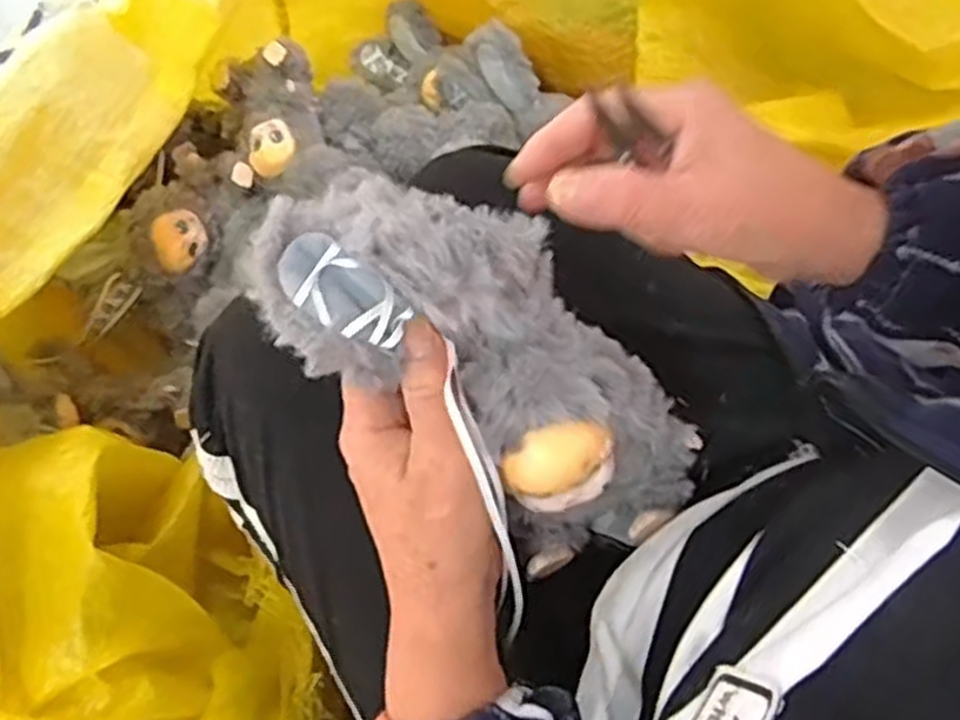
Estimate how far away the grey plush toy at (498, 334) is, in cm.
34.9
